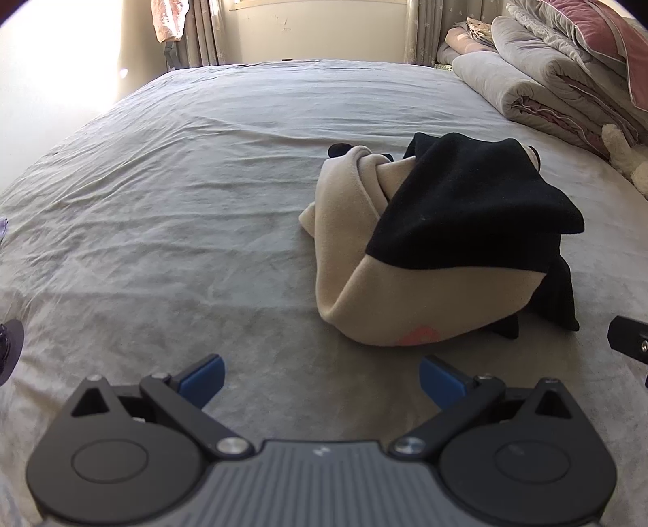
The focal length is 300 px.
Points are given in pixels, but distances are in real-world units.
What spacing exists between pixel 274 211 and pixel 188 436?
0.258 m

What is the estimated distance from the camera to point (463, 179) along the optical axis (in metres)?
0.154

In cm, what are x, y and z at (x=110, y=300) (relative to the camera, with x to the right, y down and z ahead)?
(-18.2, 1.1, 21.6)

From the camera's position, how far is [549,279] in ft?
0.579

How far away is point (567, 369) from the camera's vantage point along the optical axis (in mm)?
170

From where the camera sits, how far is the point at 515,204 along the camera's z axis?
0.422ft

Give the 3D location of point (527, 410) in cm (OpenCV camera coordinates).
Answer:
(5.6, 3.4, 6.3)

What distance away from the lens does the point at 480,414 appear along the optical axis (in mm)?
69

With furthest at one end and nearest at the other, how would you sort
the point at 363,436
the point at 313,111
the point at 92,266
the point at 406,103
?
the point at 406,103 → the point at 313,111 → the point at 92,266 → the point at 363,436

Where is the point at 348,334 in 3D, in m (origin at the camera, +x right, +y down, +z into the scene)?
(0.017, 0.030, 0.191)

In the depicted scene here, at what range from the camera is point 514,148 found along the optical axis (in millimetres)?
165

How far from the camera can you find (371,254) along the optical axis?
16.5cm

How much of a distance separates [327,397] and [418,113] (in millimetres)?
578

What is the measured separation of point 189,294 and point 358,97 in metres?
0.605

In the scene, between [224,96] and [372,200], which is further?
[224,96]

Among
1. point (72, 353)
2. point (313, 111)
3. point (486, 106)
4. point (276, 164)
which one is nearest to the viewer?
point (72, 353)

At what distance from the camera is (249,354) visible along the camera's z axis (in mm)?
192

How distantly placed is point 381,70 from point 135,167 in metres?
0.942

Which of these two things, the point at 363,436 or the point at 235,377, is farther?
the point at 235,377

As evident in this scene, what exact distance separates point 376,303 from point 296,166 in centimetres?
25.3

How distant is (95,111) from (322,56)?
5.566 feet

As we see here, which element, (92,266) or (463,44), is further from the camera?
(463,44)

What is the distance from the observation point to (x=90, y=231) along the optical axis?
0.963ft
